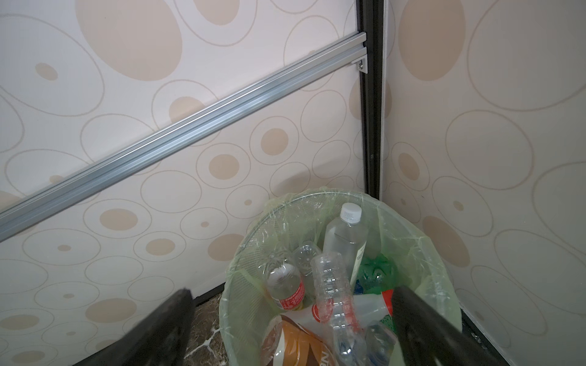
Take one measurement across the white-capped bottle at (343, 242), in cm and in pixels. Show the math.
Actual size ~ 6.3 cm
Edge pixels: (324, 238), (364, 248)
Size in the image = sqrt((364 - 324)**2 + (248 - 238)**2) = 41 px
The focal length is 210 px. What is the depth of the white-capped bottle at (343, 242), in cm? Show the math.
Distance from the camera = focal length * actual size / size in the image = 210 * 6.3 / 41 = 32.3 cm
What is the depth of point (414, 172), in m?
0.413
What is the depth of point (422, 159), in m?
0.375
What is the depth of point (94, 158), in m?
0.319
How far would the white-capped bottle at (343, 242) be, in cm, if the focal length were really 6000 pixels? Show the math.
Distance from the camera = focal length * actual size / size in the image = 6000 * 6.3 / 41 = 922.0 cm
